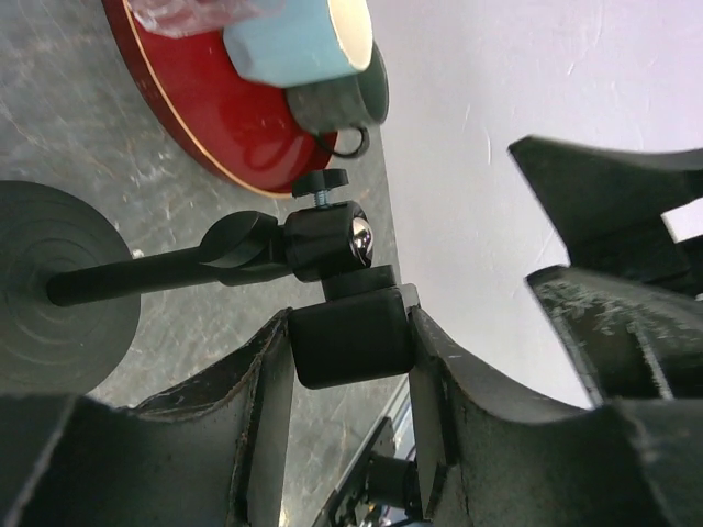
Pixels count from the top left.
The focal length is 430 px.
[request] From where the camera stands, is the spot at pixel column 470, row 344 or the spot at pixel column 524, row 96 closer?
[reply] the spot at pixel column 524, row 96
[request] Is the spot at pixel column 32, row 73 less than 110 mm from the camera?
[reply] no
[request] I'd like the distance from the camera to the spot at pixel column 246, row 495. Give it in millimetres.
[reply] ~72 mm
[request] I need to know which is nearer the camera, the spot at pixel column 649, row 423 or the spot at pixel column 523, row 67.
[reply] the spot at pixel column 649, row 423
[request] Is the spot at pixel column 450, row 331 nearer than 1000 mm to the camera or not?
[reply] yes
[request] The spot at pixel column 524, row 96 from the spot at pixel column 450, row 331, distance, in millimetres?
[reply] ~425 mm
